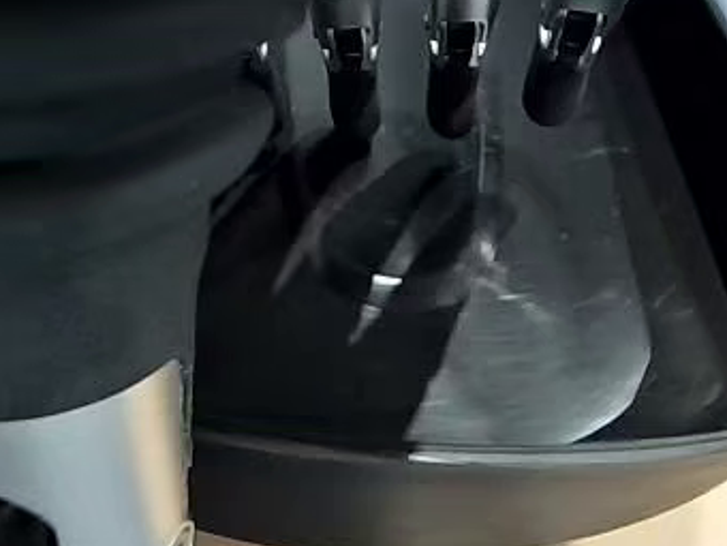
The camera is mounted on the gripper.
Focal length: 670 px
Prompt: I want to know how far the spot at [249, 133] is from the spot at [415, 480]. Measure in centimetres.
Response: 7.6 cm

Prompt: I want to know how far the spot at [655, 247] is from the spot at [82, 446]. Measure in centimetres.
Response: 20.0 cm

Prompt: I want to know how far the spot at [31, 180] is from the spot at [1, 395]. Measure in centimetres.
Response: 2.5 cm

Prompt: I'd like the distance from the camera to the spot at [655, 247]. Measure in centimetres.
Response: 22.5 cm

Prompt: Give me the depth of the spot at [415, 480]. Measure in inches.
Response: 4.8 in

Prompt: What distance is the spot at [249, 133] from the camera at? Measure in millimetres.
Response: 69 mm

